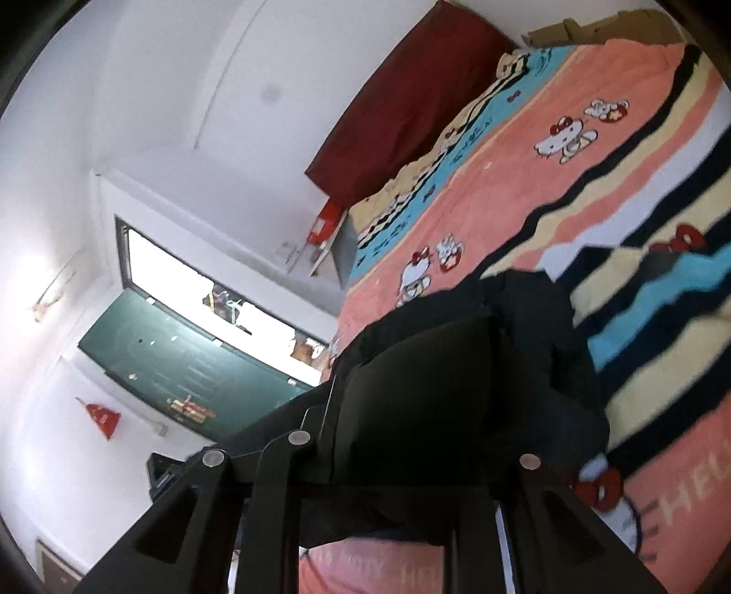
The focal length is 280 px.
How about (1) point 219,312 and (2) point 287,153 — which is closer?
(2) point 287,153

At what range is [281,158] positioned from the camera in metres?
1.655

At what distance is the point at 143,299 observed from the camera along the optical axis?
1807mm

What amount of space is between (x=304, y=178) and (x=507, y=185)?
156.1 centimetres

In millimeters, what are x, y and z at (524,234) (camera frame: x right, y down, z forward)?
(271, -138, 437)

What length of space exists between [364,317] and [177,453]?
183.8 cm

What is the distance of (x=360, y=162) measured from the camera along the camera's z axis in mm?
1486

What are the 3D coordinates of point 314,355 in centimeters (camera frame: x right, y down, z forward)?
(-65.9, 49.3, 315.4)

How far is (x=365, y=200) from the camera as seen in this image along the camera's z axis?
1.609 metres

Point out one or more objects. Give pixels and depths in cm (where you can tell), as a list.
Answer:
- red box [327, 222]: 164.7 cm
- window [183, 274]
- black garment [457, 389]
- bedsheet [548, 151]: 46.2 cm
- dark red headboard cushion [411, 96]: 116.3 cm

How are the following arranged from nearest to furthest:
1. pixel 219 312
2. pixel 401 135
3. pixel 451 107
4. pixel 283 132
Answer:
1. pixel 451 107
2. pixel 401 135
3. pixel 283 132
4. pixel 219 312

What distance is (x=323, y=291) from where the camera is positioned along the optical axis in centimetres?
166.7

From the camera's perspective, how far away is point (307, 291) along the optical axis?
1601 millimetres

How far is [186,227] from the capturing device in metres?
1.304

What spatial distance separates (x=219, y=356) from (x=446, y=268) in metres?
2.036

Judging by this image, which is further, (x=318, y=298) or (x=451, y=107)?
(x=318, y=298)

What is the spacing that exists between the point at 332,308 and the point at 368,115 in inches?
45.35

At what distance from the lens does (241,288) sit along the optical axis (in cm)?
155.7
